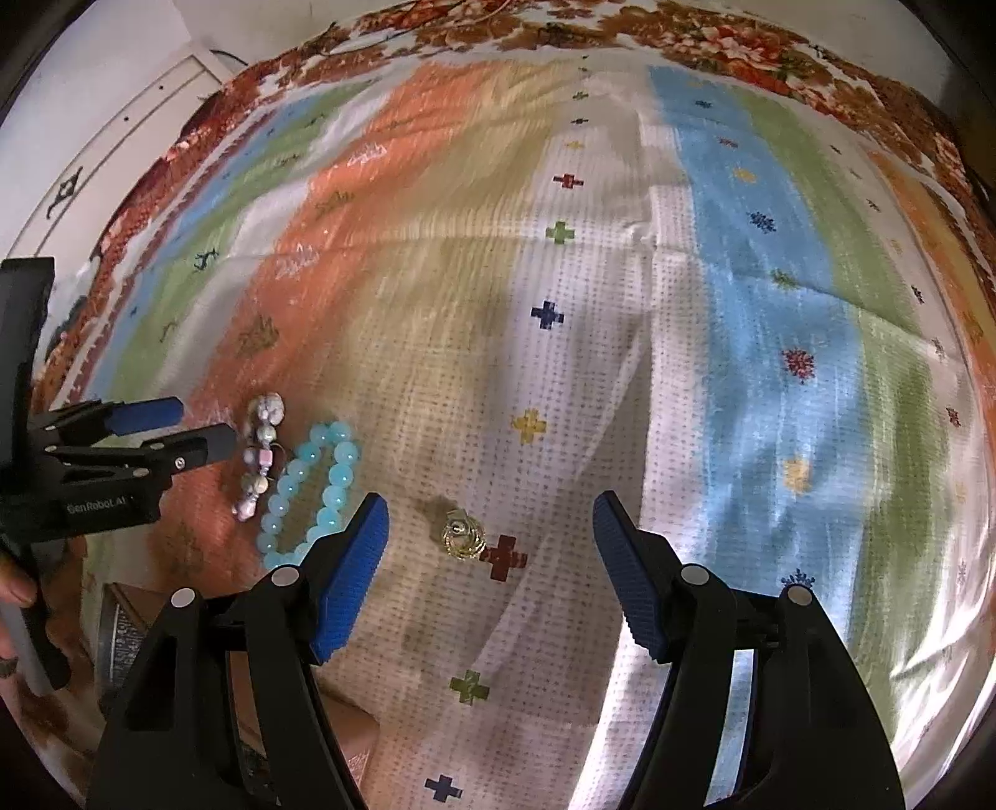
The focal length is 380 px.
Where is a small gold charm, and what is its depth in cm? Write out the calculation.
Pixel: (465, 541)
Edges: (464, 509), (464, 558)
Apparent size = 558 - 509 = 49 px
Actual size ≈ 2.1 cm
Depth = focal length · actual size / apparent size = 380 · 2.1 / 49 = 16.3 cm
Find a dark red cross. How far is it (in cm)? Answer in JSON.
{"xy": [499, 555], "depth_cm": 14.9}
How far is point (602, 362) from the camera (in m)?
0.174
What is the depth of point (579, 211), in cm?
20.8
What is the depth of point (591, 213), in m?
0.206
